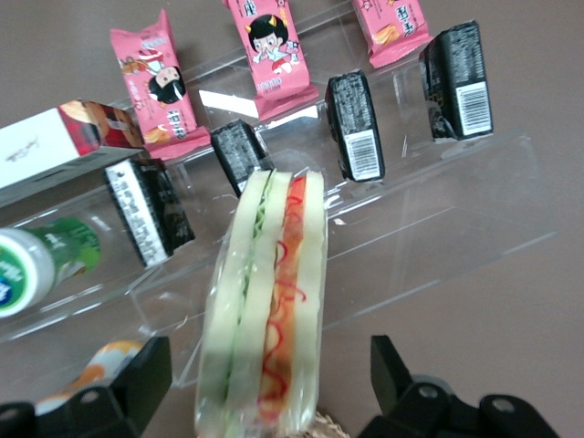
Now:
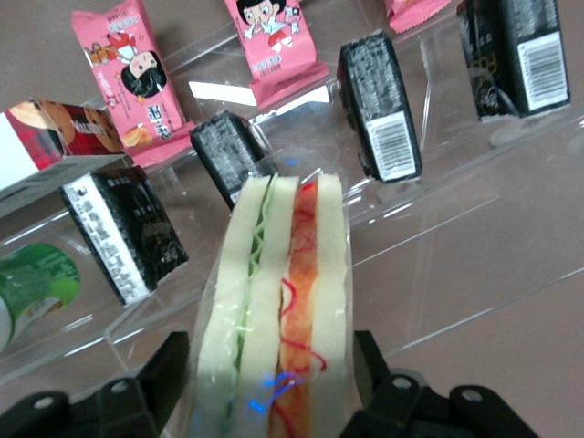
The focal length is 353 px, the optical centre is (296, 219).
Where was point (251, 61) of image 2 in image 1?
[256, 81]
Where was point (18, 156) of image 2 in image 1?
[63, 144]
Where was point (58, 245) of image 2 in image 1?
[84, 220]
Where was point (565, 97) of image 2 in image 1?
[489, 127]
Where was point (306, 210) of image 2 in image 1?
[296, 196]
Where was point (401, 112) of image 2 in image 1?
[371, 130]
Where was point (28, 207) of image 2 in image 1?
[50, 190]
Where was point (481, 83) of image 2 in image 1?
[434, 113]
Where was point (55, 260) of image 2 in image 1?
[83, 232]
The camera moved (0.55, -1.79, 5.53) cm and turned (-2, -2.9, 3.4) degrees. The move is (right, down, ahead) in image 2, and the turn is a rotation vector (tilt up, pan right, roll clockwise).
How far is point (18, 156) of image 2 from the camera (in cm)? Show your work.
Same point in image 1: (63, 144)
Lens distortion: small
With the camera's turn undone = (63, 144) rotated by (2, 2.9, -3.4) degrees = (82, 147)
Parallax in x = 82 − 18 = 64 px
Pixels from centre = 82 − 296 = -214 px
Depth = (focal length × move right − pixels from centre × move ahead) ÷ parallax = (353 × 0.55 − (-214) × 5.53) ÷ 64 = (194.15 − (-1183.42)) ÷ 64 = 1377.57 ÷ 64 = 21.5 cm
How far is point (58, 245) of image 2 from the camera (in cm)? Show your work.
Same point in image 1: (84, 220)
Lens distortion: small
With the camera's turn undone = (84, 220) rotated by (2, 2.9, -3.4) degrees = (108, 220)
Parallax in x = 108 − 58 = 50 px
Pixels from centre = 108 − 296 = -188 px
Depth = (focal length × move right − pixels from centre × move ahead) ÷ parallax = (353 × 0.55 − (-188) × 5.53) ÷ 50 = (194.15 − (-1039.64)) ÷ 50 = 1233.79 ÷ 50 = 24.7 cm
